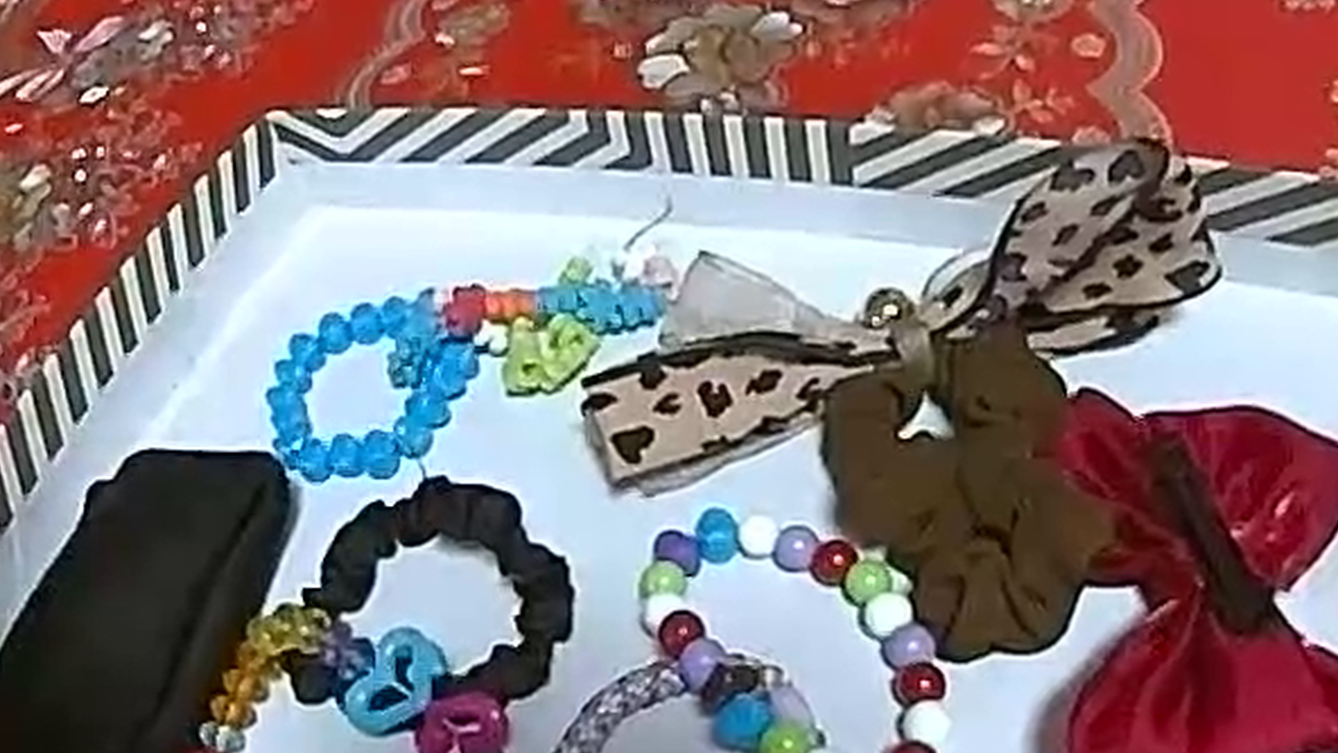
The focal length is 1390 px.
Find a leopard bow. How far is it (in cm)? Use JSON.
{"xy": [1104, 236], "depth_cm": 28.0}
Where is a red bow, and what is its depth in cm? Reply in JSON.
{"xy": [1230, 500], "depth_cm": 27.1}
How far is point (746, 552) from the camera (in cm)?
29.6
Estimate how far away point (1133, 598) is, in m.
0.28
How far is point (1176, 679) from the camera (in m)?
0.24
